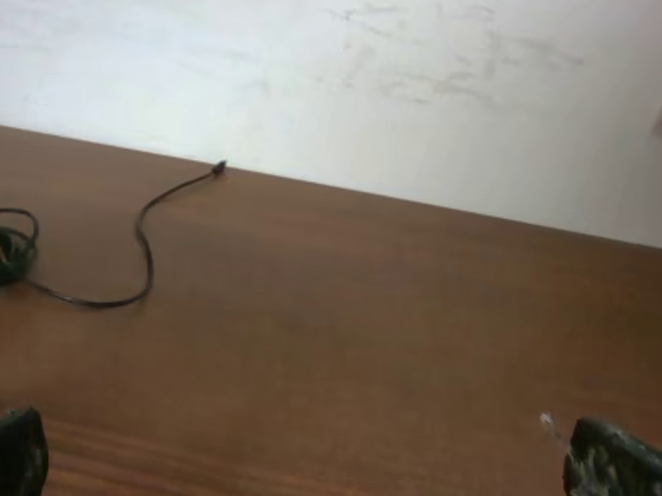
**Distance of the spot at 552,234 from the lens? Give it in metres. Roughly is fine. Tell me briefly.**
I'd say 0.63 m.

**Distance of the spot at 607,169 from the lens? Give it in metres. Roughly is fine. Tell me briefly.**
I'd say 0.61 m.

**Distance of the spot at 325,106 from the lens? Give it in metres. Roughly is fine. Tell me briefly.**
I'd say 0.59 m.

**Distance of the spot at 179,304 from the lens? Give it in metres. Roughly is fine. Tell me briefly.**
I'd say 0.39 m.

